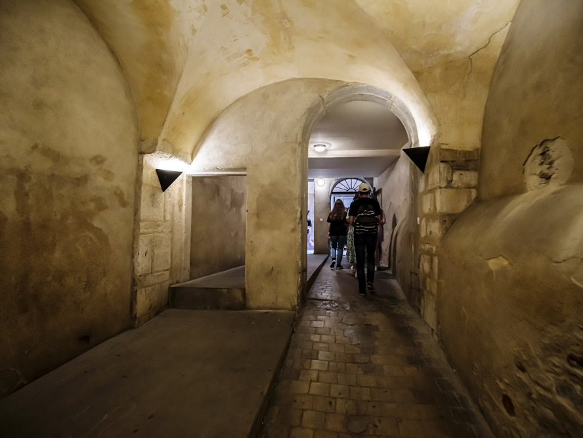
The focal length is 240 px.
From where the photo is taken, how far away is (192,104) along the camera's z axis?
10.8 ft

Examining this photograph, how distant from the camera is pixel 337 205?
5819 millimetres

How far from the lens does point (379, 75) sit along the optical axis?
3056 millimetres

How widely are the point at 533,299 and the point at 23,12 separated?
13.3ft

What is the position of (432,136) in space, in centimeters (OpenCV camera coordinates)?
(174, -101, 286)

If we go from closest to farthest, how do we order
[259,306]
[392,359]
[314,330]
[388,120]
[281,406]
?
[281,406], [392,359], [314,330], [259,306], [388,120]

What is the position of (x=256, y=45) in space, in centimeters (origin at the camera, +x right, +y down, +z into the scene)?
(-41, -209, 292)

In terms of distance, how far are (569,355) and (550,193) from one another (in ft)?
3.19

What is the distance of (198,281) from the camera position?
4.14 metres

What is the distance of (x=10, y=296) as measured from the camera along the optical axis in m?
1.95

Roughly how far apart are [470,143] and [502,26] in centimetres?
99

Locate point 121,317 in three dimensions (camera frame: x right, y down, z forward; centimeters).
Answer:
(-199, 117, 294)

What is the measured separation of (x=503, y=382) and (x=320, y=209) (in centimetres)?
886

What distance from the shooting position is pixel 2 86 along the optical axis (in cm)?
189

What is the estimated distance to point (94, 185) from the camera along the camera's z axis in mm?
2576

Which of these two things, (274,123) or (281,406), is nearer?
(281,406)

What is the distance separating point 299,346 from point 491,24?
139 inches

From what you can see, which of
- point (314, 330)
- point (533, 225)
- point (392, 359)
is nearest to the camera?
point (533, 225)

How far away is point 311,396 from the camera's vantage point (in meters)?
1.96

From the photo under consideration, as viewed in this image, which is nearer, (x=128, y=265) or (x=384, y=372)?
(x=384, y=372)

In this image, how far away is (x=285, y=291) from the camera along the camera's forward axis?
354 cm

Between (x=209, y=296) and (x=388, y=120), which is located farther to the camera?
(x=388, y=120)

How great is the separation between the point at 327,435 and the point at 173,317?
2.52 metres
